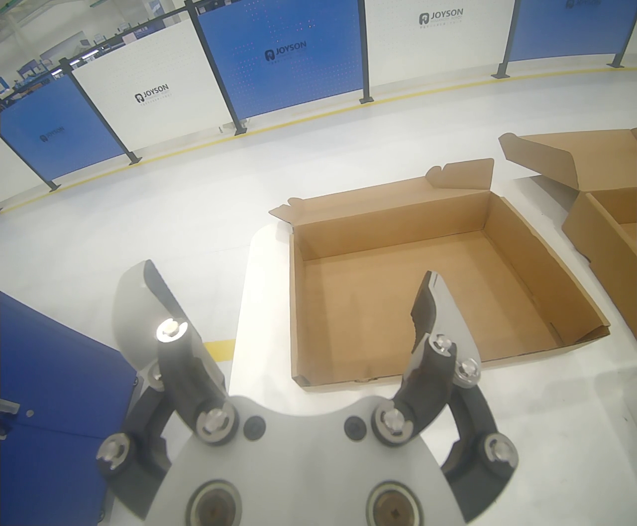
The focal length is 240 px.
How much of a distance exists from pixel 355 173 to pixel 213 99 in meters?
2.12

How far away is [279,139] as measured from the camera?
263.2cm

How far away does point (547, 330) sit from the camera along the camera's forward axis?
0.27 metres

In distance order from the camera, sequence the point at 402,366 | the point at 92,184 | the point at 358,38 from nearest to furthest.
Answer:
the point at 402,366 < the point at 358,38 < the point at 92,184

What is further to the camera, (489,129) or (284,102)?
(284,102)

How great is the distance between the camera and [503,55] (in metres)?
2.38

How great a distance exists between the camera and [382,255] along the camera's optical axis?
1.291ft

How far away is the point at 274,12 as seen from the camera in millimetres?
2119

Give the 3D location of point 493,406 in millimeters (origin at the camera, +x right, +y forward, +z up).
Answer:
(197, 241, -152)

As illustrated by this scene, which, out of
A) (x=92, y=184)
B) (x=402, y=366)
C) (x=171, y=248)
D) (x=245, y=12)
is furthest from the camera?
(x=92, y=184)

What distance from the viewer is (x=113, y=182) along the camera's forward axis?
293.7 cm

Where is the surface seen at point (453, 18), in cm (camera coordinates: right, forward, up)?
(144.0, 215.1, 244.4)

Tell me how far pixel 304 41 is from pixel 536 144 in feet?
9.36

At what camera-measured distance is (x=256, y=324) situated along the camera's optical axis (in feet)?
1.20

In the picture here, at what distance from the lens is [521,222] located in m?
0.30

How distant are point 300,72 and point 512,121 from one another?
2136 millimetres

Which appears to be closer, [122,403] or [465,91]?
[122,403]

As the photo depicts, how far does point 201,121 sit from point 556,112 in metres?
3.72

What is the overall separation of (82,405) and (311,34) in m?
3.31

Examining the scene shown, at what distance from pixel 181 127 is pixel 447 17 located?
3204mm

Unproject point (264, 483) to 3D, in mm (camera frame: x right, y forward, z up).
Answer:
(-10, 48, -47)

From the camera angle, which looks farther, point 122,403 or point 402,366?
point 122,403

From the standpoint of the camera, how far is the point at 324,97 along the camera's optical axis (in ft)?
9.14
